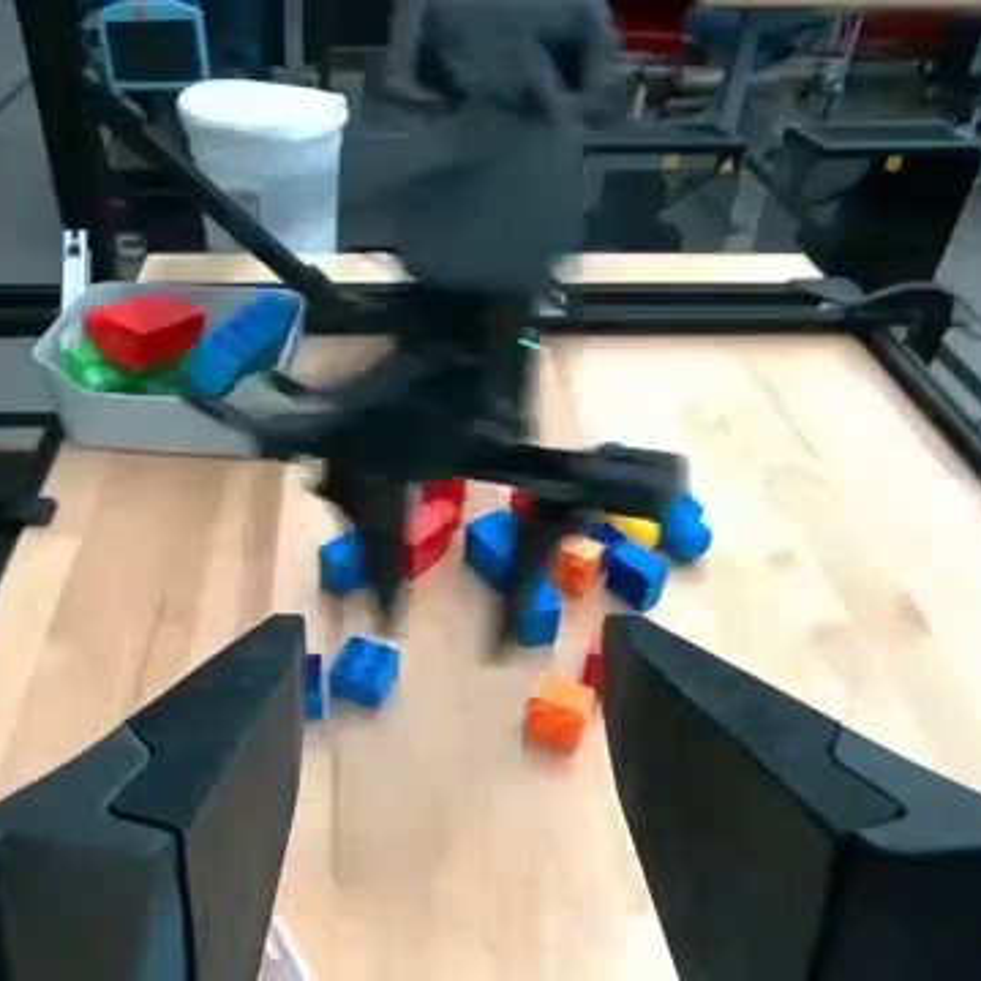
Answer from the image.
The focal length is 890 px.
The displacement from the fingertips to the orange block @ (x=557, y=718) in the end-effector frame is 90 millimetres to the right, 225 millimetres down and 308 millimetres forward.
